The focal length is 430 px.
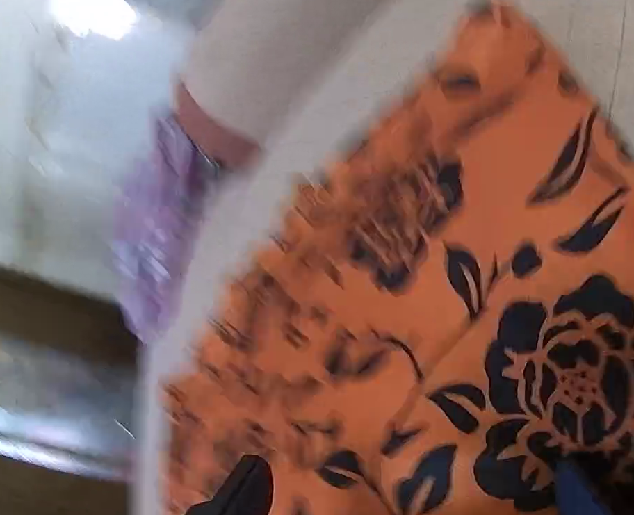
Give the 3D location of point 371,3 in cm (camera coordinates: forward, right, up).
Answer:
(51.4, 5.3, 35.2)

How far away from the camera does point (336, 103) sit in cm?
43.4

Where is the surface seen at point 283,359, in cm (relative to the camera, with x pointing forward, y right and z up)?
(25.4, -2.1, -6.0)

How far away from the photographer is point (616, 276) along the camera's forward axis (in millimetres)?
94

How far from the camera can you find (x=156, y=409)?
2.547ft

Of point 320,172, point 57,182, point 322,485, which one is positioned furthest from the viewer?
point 57,182

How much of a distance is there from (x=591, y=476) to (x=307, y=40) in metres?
0.622

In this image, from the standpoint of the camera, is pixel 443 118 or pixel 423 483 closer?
pixel 423 483

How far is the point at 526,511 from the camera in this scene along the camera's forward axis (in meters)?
0.091

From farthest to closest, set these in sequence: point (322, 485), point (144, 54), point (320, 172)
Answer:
point (144, 54), point (320, 172), point (322, 485)

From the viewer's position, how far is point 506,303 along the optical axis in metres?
0.125

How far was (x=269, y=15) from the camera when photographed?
22.27 inches

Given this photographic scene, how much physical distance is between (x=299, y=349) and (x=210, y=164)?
0.666m

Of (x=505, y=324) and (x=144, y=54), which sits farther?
(x=144, y=54)

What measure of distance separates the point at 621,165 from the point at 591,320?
0.048 metres

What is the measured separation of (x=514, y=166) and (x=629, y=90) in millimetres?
65

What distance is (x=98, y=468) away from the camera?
1.108 m

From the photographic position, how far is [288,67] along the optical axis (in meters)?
0.604

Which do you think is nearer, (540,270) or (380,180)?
(540,270)

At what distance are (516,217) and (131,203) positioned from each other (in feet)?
3.496

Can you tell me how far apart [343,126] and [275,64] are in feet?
0.961

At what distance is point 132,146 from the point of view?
1.085 metres

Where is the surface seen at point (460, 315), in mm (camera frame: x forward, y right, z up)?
(141, 49, -20)
